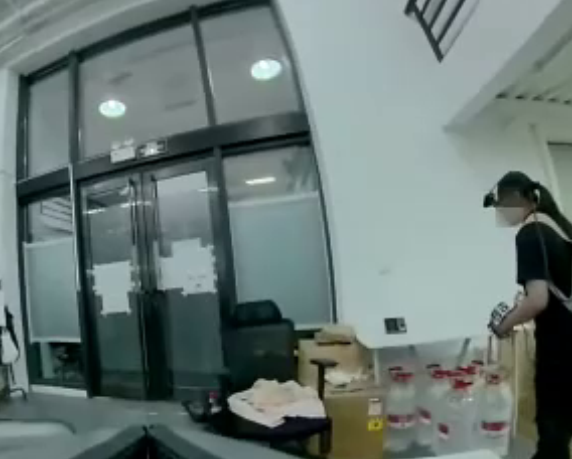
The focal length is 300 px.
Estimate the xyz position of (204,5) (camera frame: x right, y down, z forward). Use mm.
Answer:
(-744, -2761, 3338)

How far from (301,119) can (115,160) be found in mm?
1921

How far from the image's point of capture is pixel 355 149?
2.800 m

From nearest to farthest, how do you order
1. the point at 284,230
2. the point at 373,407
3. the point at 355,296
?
1. the point at 373,407
2. the point at 355,296
3. the point at 284,230

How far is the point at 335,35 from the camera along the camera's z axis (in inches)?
117.98

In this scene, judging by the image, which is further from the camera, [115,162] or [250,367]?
[115,162]

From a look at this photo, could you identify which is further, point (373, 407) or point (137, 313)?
point (137, 313)

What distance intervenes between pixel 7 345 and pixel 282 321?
2699 mm

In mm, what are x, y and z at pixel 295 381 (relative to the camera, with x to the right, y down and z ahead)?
(112, 997, 1956)

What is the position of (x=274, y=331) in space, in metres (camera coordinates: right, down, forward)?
(-0.050, 0.693, 2.083)

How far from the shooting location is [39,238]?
2801 mm

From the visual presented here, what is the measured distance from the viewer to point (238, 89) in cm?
320.7

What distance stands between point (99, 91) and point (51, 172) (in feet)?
3.890

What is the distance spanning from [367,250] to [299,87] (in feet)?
5.825

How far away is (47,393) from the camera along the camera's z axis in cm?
235.4

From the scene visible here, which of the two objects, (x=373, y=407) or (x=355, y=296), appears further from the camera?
(x=355, y=296)

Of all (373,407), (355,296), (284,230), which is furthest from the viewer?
(284,230)

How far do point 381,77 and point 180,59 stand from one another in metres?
2.124

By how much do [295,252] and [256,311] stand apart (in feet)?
2.975

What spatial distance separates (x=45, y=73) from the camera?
125.03 inches

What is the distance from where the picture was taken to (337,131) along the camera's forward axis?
9.267 feet

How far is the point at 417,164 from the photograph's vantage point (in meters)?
2.787

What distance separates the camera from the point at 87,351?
252.3cm
